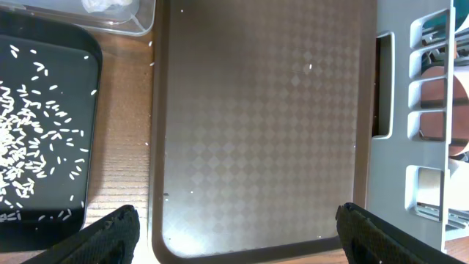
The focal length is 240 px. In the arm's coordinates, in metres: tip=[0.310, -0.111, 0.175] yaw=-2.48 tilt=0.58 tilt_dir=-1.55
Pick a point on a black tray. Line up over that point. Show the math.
Black tray: at (67, 48)
Going straight down, the gripper lands at: (175, 161)
Offset right in the picture ~ -0.103 m
Offset up in the picture ~ 0.112 m
Picture right, in the arm's axes = (cos(yaw), sin(yaw)) = (cos(-2.48), sin(-2.48)) = (-0.789, -0.614)
Picture up, in the arm's axes = (-sin(yaw), cos(yaw)) = (0.614, -0.789)
Move = offset right * picture right + offset up * picture up = -0.103 * (-0.789, -0.614) + 0.112 * (0.614, -0.789) = (0.150, -0.025) m
New position = tip + move = (0.310, -0.111) + (0.150, -0.025) = (0.460, -0.136) m
Distance to move = sqrt(0.150**2 + (-0.025)**2) = 0.152 m
Lined up before the move (within 0.02 m)? 0.152 >= 0.02, so no
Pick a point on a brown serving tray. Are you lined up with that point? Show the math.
Brown serving tray: at (264, 63)
Going straight down, the gripper lands at: (175, 161)
Offset right in the picture ~ 0.107 m
Offset up in the picture ~ 0.119 m
Picture right, in the arm's axes = (cos(yaw), sin(yaw)) = (cos(-2.48), sin(-2.48)) = (-0.789, -0.614)
Picture up, in the arm's axes = (-sin(yaw), cos(yaw)) = (0.614, -0.789)
Move = offset right * picture right + offset up * picture up = 0.107 * (-0.789, -0.614) + 0.119 * (0.614, -0.789) = (-0.011, -0.160) m
New position = tip + move = (0.310, -0.111) + (-0.011, -0.160) = (0.299, -0.271) m
Distance to move = sqrt((-0.011)**2 + (-0.160)**2) = 0.160 m
Lined up (within 0.02 m)? 0.160 >= 0.02, so no
